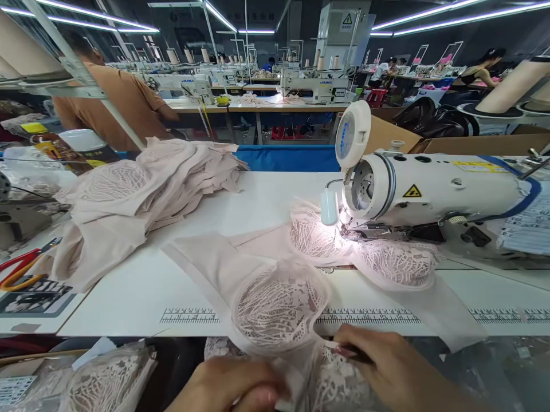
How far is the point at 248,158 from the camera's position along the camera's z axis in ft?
2.703

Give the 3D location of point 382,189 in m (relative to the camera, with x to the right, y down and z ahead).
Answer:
(0.121, -0.025, 0.197)

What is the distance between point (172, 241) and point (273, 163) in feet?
2.027

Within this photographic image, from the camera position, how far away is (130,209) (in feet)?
1.088

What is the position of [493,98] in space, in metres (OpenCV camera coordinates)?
(0.459, -0.301, 0.357)

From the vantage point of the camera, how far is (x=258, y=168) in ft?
2.764

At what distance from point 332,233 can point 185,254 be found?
30.8cm

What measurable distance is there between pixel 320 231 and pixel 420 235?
25.6 centimetres

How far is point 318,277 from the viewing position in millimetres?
325

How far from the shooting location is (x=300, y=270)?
1.077 feet

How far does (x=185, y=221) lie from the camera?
43.6 cm

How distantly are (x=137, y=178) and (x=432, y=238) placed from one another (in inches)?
25.50

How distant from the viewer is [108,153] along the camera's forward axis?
46.5cm

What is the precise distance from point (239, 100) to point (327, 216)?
178.5cm

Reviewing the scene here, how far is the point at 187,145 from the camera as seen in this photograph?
44.9 centimetres

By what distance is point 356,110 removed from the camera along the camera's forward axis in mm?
218

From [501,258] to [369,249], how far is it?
0.846 ft

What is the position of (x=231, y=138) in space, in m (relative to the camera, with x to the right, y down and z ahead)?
(-0.474, -1.005, 2.030)
